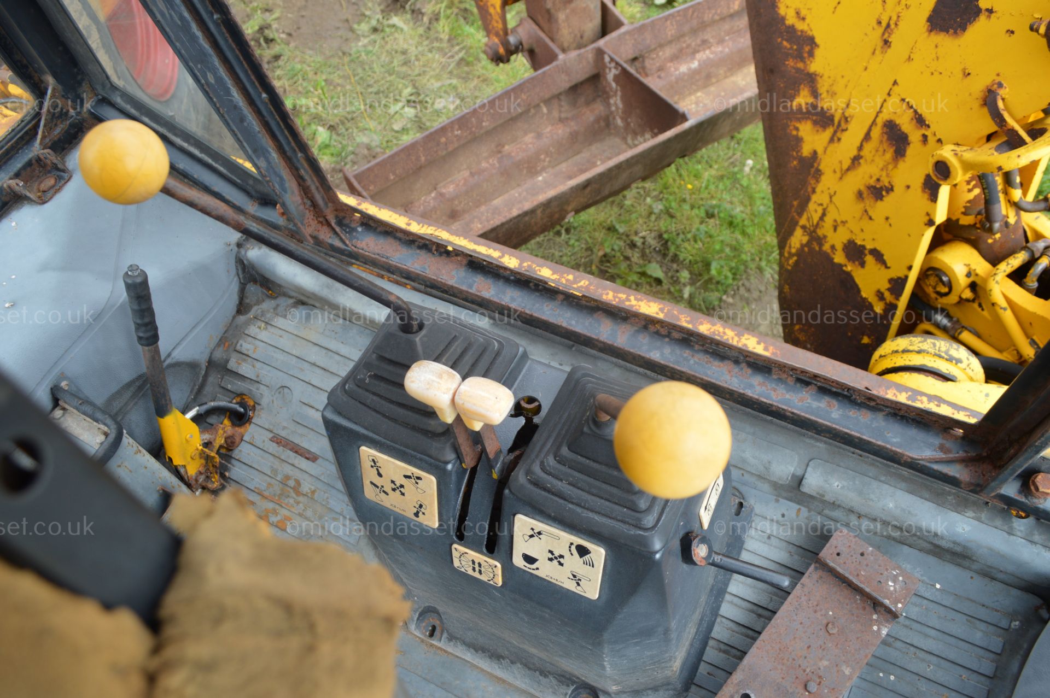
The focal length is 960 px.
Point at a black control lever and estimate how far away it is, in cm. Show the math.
Pixel: (734, 564)
Edges: (690, 547), (793, 586)
Size in pixels = sqrt((793 - 690)^2 + (586 - 547)^2) = 110 px
Actual size: about 10.6 cm
Distance from the camera = focal length * actual size / size in pixels = 960 * 10.6 / 110 = 92.5 cm
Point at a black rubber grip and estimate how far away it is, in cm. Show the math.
Pixel: (141, 306)
Edges: (132, 264), (150, 345)
Size in pixels = sqrt((150 - 132)^2 + (345 - 264)^2) = 83 px
Actual size: about 9.7 cm
Distance from the camera = focal length * actual size / size in pixels = 960 * 9.7 / 83 = 112.2 cm
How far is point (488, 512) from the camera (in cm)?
95.0
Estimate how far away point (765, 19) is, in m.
1.22
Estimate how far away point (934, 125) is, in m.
1.15
